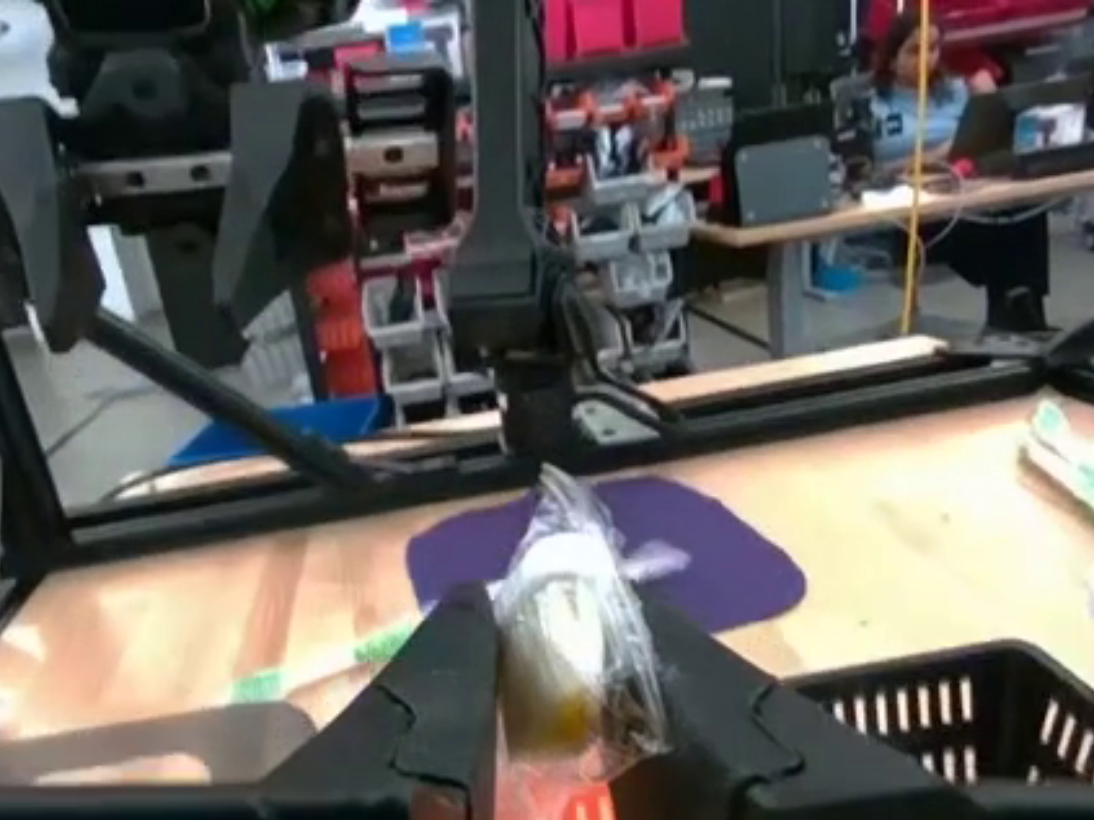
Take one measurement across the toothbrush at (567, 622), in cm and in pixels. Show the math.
Actual size ~ 1.6 cm
Opposite edges: (495, 616), (647, 629)
Size in pixels = sqrt((647 - 495)**2 + (629 - 616)**2) = 153 px
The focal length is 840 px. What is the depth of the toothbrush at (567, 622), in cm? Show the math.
Depth = focal length * actual size / size in pixels = 840 * 1.6 / 153 = 8.8 cm
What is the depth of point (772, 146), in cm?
200.2
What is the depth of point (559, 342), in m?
0.557
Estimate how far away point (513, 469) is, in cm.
57.8
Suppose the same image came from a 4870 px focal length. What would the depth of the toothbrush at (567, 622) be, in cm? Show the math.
Depth = focal length * actual size / size in pixels = 4870 * 1.6 / 153 = 50.9 cm
